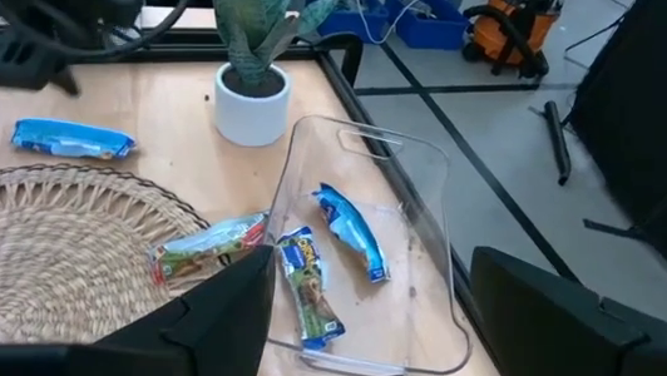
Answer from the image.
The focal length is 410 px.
The depth at the brownish-green bar at 210,252 is 37.5 cm.
The spot at pixel 77,212 has a depth from the camera of 40.2 cm.
The distance from the camera to the spot at pixel 617,214 comes out to 199.9 cm.
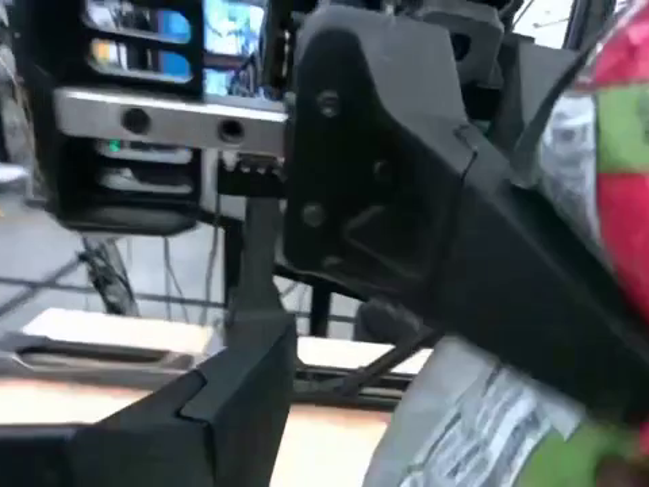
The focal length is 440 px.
The depth at the spot at pixel 507,313 is 6.8 cm.
The spot at pixel 298,418 has a depth from the camera of 61.8 cm.
The distance from the camera to the spot at pixel 369,173 comes out to 9.3 cm.
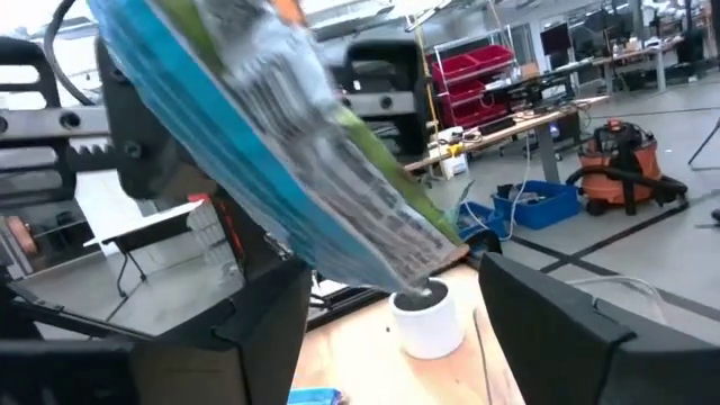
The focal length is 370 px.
The depth at the bar at 270,134 is 7.5 cm.
The spot at pixel 127,291 has a depth from the camera of 393.2 cm.
The distance from the camera to the spot at pixel 552,54 comes out to 440.7 cm.
